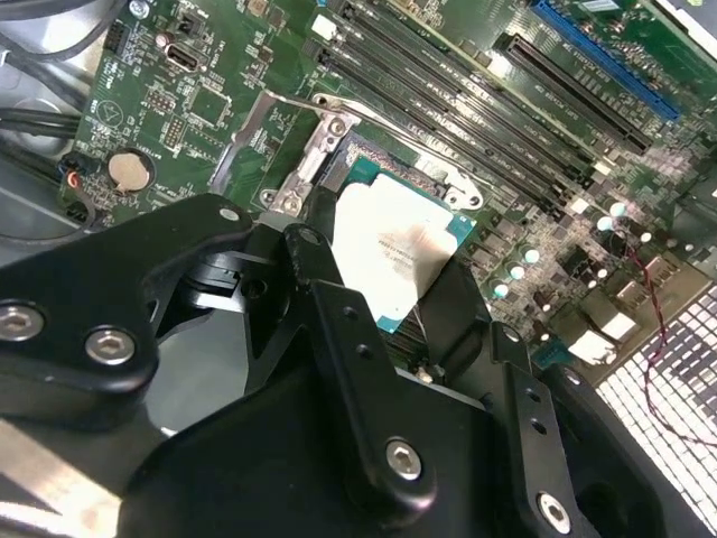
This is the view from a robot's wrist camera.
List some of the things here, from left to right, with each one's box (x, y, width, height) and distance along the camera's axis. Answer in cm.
black cable: [0, 120, 77, 19], 22.5 cm
black cable: [0, 108, 81, 19], 22.2 cm
black cable: [0, 187, 97, 61], 22.1 cm
black cable: [0, 138, 60, 49], 24.0 cm
black cable: [6, 54, 80, 57], 22.3 cm
red wire: [66, 170, 15, 19], 21.0 cm
green motherboard: [74, 0, 643, 338], 21.9 cm
red wire: [628, 251, 89, 196], 22.9 cm

